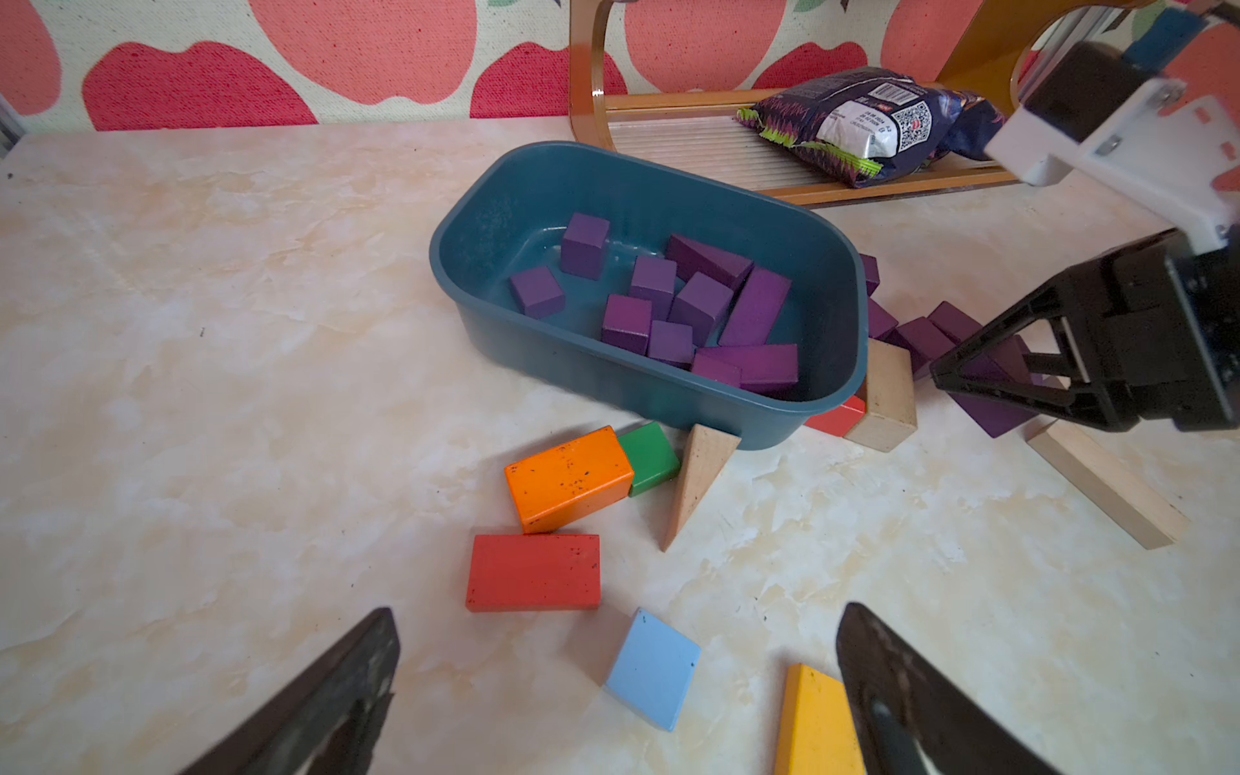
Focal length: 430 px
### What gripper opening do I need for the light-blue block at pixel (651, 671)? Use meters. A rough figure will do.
0.03 metres or so.

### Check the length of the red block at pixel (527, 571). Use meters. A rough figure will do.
Best guess, 0.06 metres.

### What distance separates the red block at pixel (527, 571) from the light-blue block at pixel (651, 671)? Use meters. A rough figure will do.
It's about 0.07 metres.

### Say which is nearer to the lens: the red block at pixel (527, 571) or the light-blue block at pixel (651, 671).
I'd say the light-blue block.

